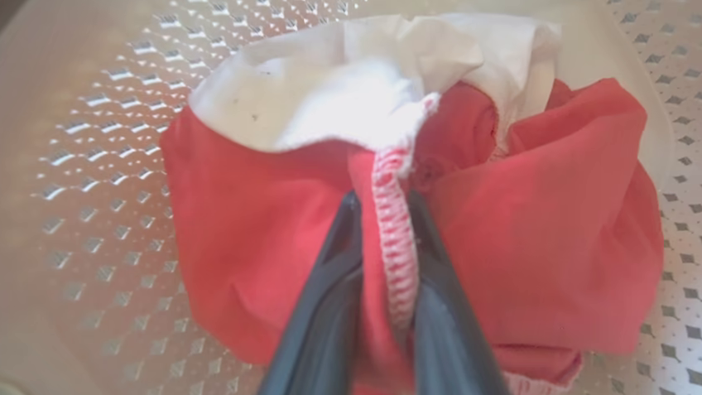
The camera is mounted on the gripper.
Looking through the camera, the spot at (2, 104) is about 11.9 cm away.
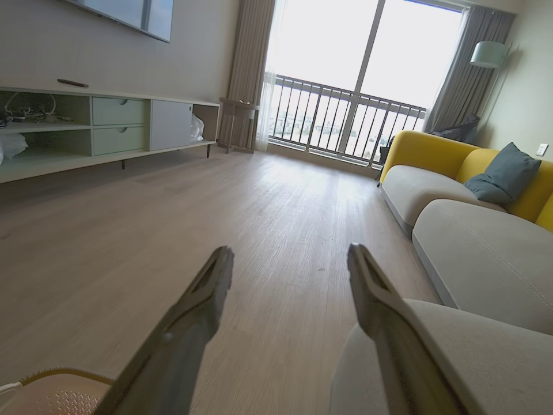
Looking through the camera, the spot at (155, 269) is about 100.6 cm away.
